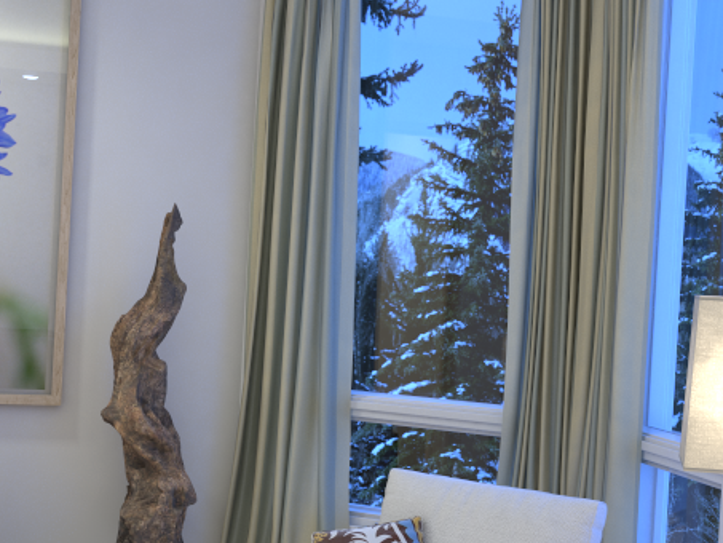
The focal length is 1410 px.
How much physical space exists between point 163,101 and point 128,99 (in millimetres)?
112

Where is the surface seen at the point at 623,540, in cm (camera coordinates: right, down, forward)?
(70, 72, 376)

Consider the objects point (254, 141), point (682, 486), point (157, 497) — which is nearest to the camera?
point (682, 486)

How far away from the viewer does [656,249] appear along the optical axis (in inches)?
154

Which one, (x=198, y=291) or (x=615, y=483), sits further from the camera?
(x=198, y=291)

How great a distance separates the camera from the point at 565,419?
13.4ft

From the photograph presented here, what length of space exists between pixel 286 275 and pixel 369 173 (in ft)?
1.39

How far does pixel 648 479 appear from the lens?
3746mm

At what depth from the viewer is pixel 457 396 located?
4.39m

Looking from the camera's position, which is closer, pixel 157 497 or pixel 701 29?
pixel 701 29

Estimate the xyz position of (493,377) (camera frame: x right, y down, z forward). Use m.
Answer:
(0.41, 0.33, 4.33)

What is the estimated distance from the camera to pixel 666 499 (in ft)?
12.0

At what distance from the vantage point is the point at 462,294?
4.39 meters

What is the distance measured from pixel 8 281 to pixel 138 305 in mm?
421

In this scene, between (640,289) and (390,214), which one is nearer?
(640,289)

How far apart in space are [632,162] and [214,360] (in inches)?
63.4

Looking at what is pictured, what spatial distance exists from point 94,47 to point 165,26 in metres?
0.23

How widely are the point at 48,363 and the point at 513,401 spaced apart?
4.88 feet

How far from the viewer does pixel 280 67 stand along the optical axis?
4618 mm

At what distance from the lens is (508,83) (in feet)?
14.2

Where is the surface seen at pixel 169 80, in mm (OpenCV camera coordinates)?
(-617, -616, 4613)

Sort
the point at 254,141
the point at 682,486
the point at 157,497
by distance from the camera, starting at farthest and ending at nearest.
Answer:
the point at 254,141, the point at 157,497, the point at 682,486

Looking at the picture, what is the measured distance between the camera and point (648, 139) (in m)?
3.76
